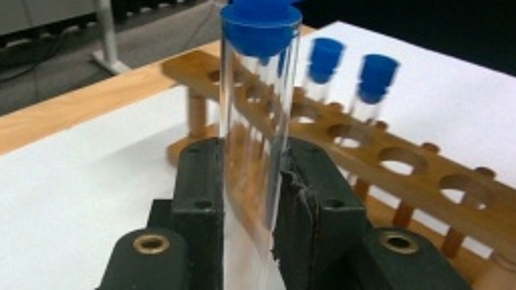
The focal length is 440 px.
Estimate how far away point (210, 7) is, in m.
2.625
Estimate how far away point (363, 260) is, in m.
0.071
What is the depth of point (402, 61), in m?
0.487
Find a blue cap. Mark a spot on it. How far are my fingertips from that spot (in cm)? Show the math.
Where the fingertips would meet: pixel (244, 191), depth ~ 11.4 cm
Blue cap: pixel (377, 65), depth ~ 20.2 cm
Forward = object depth - fingertip depth = 20.2 - 11.4 = 8.8 cm
Right of the fingertips ~ 6.9 cm
Down from the fingertips ~ -5.2 cm
Straight-line distance = sqrt(forward**2 + right**2 + down**2) = sqrt(8.8**2 + 6.9**2 + (-5.2)**2) = 12.3 cm
